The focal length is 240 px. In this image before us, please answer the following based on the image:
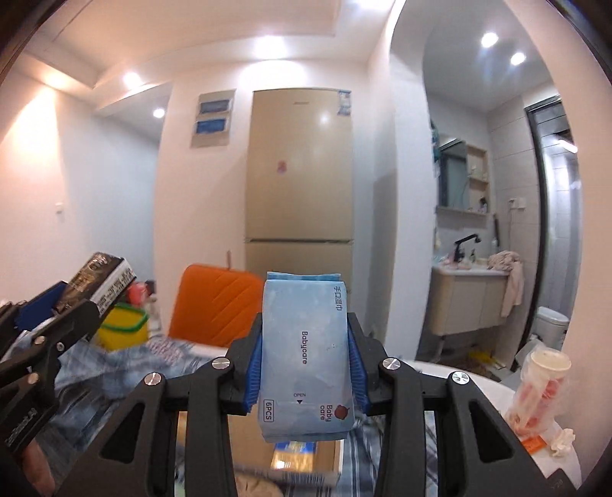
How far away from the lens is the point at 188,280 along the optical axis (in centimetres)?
66.3

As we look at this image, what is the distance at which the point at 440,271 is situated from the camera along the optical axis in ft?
4.094

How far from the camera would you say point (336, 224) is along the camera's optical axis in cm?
109.0

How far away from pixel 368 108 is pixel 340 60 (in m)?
0.523

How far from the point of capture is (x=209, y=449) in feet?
0.132

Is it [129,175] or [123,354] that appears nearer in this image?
[123,354]

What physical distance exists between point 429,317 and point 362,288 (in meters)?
0.537

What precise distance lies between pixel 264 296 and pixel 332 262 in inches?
39.75

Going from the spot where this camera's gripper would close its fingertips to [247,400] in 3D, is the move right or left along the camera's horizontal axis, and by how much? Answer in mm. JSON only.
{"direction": "left", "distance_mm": 21}

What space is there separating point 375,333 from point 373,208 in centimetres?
84.5

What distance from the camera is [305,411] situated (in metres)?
0.084

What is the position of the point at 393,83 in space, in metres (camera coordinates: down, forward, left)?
(-1.054, 1.052, -0.525)

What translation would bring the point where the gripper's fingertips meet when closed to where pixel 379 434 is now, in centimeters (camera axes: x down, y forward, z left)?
(22.3, 13.3, -10.7)

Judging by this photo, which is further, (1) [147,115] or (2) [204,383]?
(1) [147,115]

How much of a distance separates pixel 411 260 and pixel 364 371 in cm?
124.1

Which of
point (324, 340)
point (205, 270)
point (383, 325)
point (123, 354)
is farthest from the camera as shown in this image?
point (383, 325)

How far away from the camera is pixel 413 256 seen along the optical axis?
1.184 meters

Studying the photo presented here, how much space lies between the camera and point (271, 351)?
3.79 inches

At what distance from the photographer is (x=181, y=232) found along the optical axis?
1.591m

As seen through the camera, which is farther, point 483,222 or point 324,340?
point 483,222

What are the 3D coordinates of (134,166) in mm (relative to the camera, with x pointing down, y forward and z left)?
(-1250, 2408, 2347)

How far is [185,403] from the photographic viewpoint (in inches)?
2.42

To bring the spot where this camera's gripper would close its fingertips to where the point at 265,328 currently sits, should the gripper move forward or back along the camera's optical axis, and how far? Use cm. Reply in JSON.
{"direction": "back", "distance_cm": 2.7}

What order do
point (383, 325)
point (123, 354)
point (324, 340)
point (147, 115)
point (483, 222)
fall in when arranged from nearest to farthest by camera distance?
point (324, 340), point (123, 354), point (383, 325), point (483, 222), point (147, 115)

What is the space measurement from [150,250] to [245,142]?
8.017 ft

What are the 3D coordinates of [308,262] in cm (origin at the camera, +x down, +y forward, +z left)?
(2.3, 110.9, -1.3)

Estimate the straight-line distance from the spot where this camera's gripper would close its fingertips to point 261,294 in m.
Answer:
0.446
